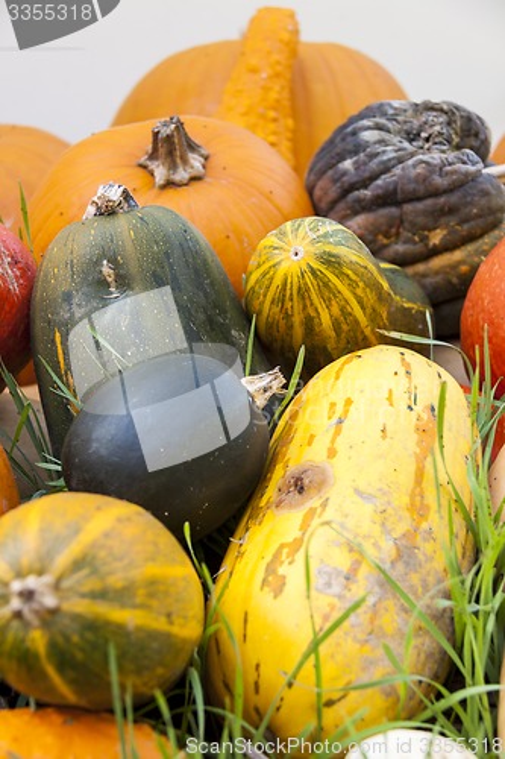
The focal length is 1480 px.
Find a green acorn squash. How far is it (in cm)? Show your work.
Position in the image: (126, 299)
Endpoints: (35, 366), (205, 242)
Span in pixels = √((205 − 35)² + (366 − 242)²) = 210 px
Physical span ≈ 14.4 cm
Depth = focal length × physical span ÷ span in pixels = 1480 × 14.4 ÷ 210 = 101.5 cm
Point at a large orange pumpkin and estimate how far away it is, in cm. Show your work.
Position in the image: (266, 84)
Endpoints: (129, 93), (399, 84)
Span in pixels = √((399 − 129)² + (93 − 84)²) = 270 px
Physical span ≈ 29.7 cm
Depth = focal length × physical span ÷ span in pixels = 1480 × 29.7 ÷ 270 = 162.8 cm
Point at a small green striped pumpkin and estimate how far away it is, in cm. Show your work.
Position in the image: (323, 295)
Endpoints: (247, 269), (428, 331)
Span in pixels = √((428 − 247)² + (331 − 269)²) = 191 px
Physical span ≈ 13.4 cm
Depth = focal length × physical span ÷ span in pixels = 1480 × 13.4 ÷ 191 = 103.8 cm
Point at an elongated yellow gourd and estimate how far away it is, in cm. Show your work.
Position in the image: (349, 551)
Endpoints: (291, 746), (410, 351)
Span in pixels = √((410 − 291)² + (746 − 351)²) = 413 px
Physical span ≈ 23.9 cm
Depth = focal length × physical span ÷ span in pixels = 1480 × 23.9 ÷ 413 = 85.6 cm
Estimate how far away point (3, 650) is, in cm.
75.5
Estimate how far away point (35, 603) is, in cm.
74.5
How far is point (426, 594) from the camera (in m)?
0.846
